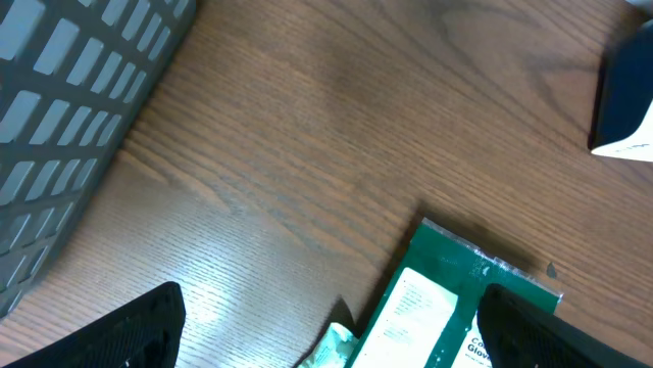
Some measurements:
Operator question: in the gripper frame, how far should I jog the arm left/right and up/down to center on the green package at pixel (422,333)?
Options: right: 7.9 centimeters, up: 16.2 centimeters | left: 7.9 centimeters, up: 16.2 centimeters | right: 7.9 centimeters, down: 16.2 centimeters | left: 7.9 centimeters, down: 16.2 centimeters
right: 7.9 centimeters, down: 16.2 centimeters

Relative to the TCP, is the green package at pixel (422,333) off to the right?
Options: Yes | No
Yes

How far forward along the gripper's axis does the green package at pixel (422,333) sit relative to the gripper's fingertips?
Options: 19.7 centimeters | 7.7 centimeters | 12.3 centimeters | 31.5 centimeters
12.3 centimeters

